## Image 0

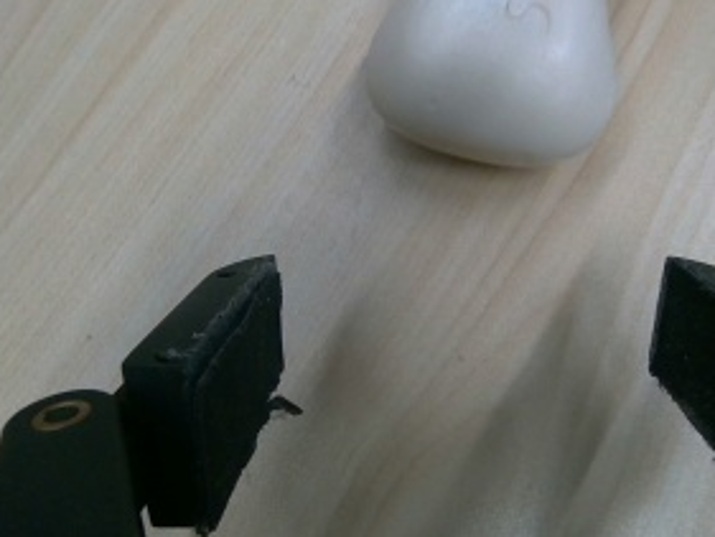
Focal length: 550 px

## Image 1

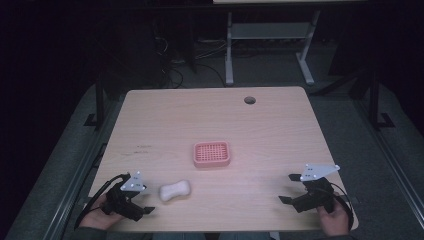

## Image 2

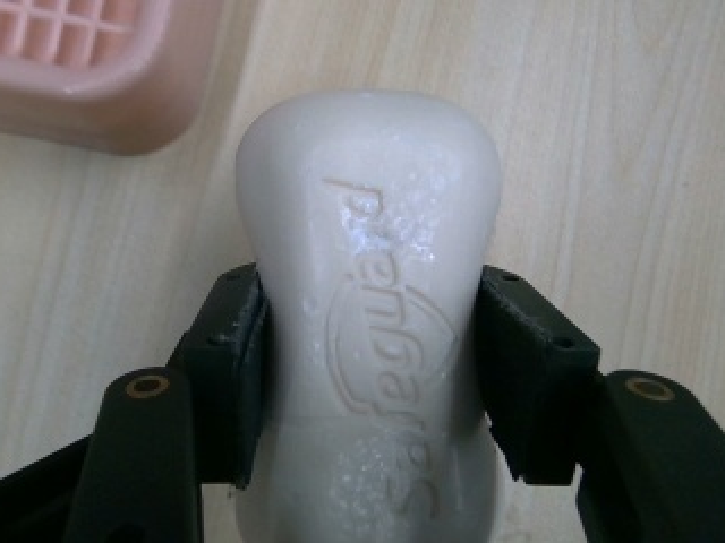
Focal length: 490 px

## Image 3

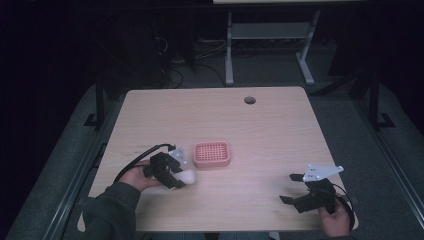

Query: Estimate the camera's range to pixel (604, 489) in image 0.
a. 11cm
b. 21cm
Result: a. 11cm
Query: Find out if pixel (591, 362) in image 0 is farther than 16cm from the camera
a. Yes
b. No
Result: b. No
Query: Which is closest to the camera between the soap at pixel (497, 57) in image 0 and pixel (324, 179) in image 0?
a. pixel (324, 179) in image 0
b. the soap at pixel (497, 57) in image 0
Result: b. the soap at pixel (497, 57) in image 0
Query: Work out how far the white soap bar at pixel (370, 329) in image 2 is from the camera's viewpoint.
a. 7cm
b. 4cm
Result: a. 7cm
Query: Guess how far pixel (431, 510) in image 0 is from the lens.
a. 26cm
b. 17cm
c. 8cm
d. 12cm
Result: d. 12cm
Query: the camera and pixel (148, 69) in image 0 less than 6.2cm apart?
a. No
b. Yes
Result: a. No
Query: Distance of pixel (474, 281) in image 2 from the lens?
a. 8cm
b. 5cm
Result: a. 8cm
